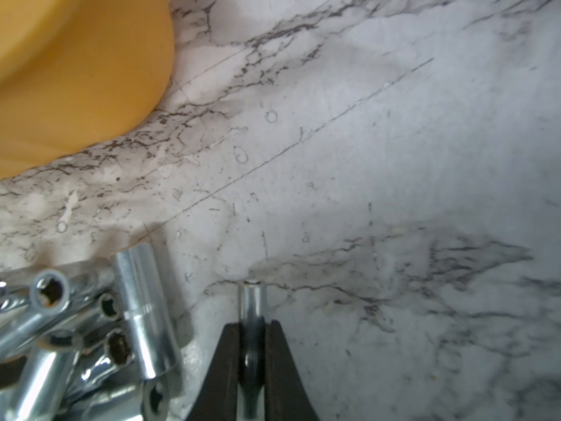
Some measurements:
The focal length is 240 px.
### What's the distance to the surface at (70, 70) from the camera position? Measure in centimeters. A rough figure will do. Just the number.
5

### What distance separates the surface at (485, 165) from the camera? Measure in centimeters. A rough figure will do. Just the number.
11

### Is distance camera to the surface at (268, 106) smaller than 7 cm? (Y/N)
N

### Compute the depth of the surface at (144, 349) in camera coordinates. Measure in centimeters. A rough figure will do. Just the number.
9

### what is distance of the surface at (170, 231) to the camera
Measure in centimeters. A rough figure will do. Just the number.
10

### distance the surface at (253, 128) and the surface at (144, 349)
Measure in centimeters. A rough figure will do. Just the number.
10

